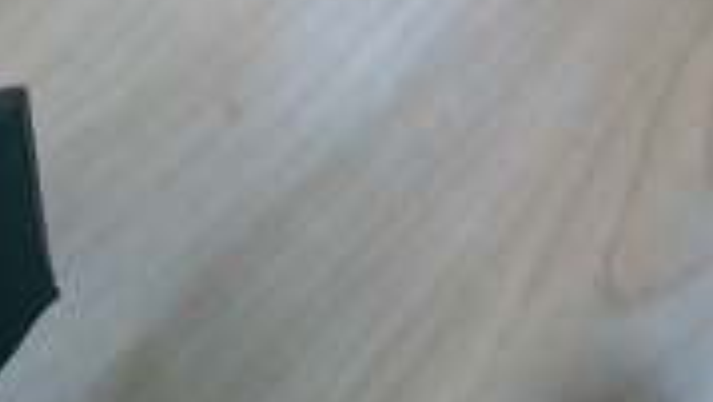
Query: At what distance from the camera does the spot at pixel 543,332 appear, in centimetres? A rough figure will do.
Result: Looks like 12 cm.
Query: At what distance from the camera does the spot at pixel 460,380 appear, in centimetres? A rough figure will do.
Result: Looks like 12 cm.
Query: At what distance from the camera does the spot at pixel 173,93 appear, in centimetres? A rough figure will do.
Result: Looks like 13 cm.
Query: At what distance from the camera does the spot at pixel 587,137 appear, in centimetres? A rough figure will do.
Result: Looks like 14 cm.
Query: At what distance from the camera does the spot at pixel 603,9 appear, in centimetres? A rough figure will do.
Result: Looks like 15 cm.
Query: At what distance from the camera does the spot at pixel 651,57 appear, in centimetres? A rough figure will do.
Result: Looks like 14 cm.
